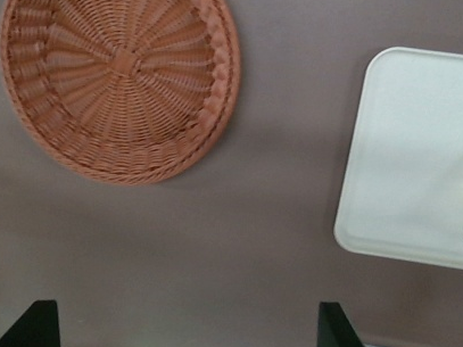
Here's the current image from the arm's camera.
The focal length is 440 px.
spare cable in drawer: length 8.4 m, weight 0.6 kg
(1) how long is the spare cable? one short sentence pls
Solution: The spare cable is 8.4 m long.
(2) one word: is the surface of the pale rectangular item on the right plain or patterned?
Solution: plain
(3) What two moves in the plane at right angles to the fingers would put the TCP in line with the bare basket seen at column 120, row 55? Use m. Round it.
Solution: Left by 0.12 m; up by 0.12 m.
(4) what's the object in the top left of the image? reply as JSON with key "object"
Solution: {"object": "round basket"}
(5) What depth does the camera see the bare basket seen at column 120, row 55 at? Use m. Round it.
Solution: 0.55 m.
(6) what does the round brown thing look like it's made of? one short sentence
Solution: It looks like it's made of woven wicker or a wicker-like material.
